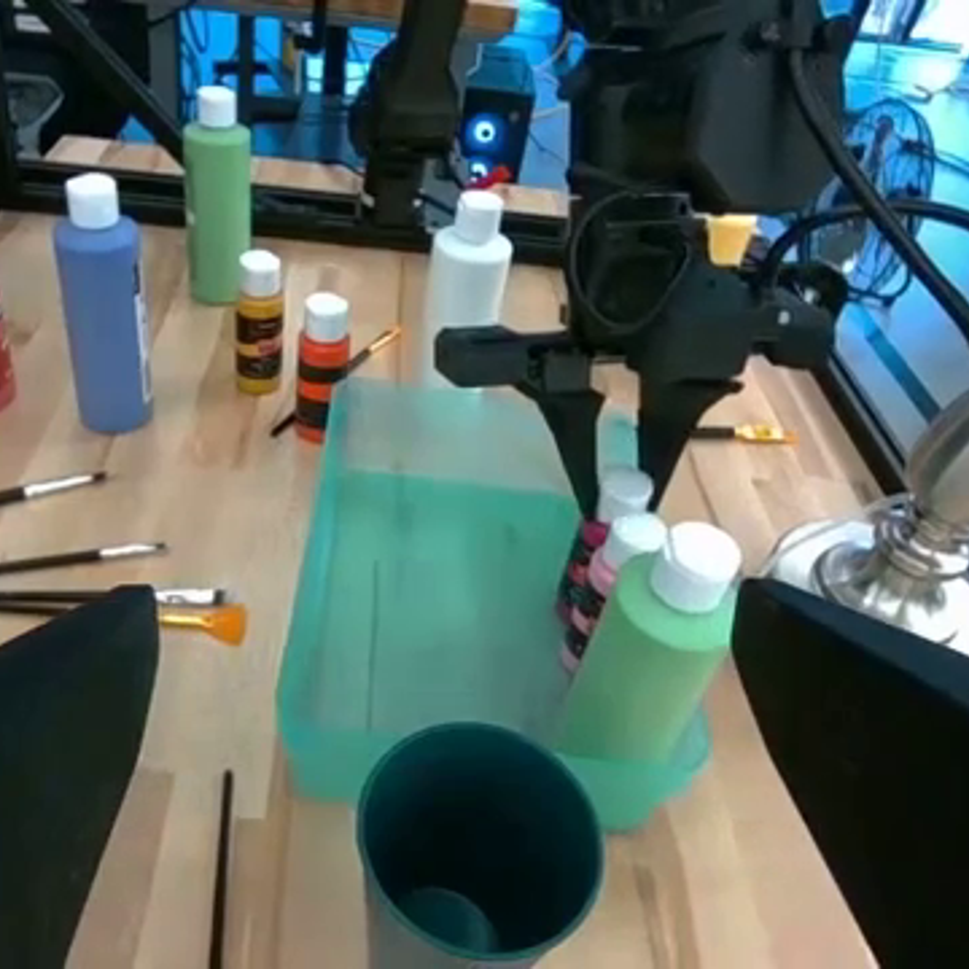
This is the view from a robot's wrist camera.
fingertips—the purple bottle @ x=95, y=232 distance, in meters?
approximately 0.449 m
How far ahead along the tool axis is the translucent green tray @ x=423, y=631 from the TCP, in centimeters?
approximately 32.6 cm
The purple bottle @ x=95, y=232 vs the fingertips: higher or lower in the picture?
higher
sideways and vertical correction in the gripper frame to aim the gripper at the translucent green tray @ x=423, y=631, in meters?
0.010 m right, then 0.193 m down
